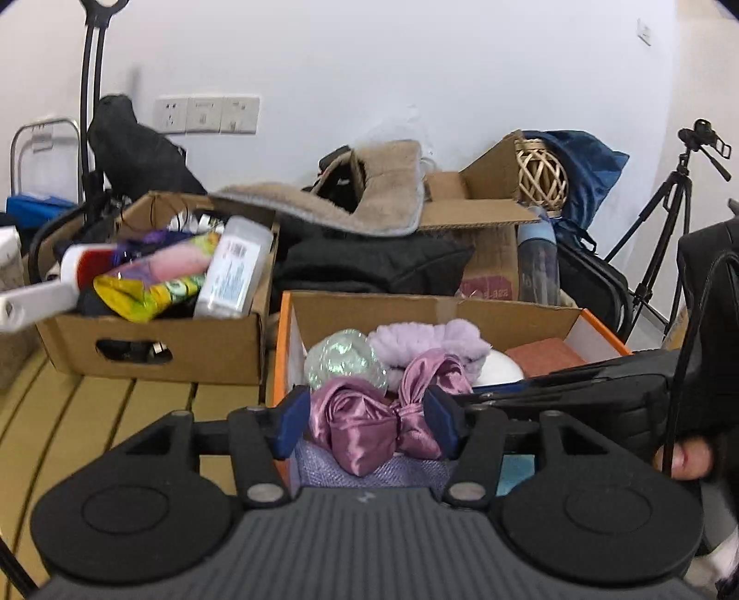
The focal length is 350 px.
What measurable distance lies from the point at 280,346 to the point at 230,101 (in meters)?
0.682

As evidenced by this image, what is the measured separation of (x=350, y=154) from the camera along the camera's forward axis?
0.544 metres

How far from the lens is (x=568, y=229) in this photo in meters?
0.701

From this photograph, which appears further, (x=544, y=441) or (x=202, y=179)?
(x=202, y=179)

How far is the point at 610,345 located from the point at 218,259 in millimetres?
374

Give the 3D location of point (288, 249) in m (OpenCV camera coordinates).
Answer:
(-0.089, -0.067, 0.380)

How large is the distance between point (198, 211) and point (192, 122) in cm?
36.3

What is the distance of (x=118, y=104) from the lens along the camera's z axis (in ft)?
1.345

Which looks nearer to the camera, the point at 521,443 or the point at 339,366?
the point at 521,443

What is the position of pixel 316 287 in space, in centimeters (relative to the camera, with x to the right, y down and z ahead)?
(-5.2, -2.1, 35.0)

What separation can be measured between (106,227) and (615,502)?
0.523 metres

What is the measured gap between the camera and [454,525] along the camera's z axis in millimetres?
50

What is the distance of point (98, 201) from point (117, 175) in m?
0.061

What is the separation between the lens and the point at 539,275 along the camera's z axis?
1.591ft

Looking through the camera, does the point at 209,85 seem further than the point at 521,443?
Yes

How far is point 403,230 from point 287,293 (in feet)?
0.525

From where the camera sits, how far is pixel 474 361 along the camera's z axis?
263 millimetres

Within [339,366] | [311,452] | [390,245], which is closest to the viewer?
[311,452]

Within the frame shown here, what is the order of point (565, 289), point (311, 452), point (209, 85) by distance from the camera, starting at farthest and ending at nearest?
point (209, 85) → point (565, 289) → point (311, 452)

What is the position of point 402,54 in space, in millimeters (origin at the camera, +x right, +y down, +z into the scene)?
(78, -575, 624)

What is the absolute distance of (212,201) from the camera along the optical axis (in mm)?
450

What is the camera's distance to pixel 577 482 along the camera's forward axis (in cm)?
5.5

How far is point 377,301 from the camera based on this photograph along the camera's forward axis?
28.8 centimetres
